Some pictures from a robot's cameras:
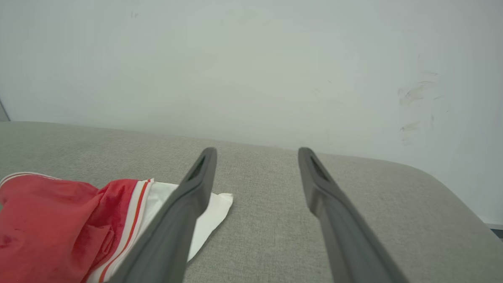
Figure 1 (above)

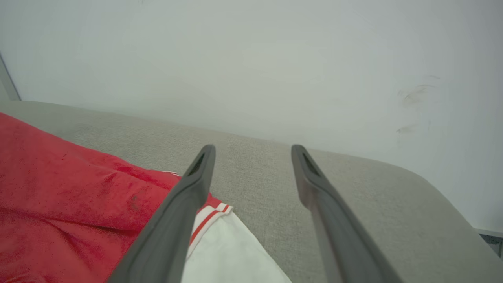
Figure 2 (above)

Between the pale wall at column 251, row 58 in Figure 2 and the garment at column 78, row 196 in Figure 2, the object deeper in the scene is the pale wall.
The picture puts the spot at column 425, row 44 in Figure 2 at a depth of forty-two centimetres.
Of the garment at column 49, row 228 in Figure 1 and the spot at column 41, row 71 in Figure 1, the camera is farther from the spot at column 41, row 71 in Figure 1.
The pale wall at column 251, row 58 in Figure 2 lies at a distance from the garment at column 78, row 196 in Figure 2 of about forty-five centimetres.
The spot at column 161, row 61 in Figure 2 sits fifty-five centimetres from the camera.
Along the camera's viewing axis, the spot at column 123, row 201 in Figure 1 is twenty-three centimetres out.
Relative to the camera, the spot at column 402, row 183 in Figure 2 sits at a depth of thirty-four centimetres.
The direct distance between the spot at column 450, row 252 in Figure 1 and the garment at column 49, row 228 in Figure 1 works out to forty-two centimetres.
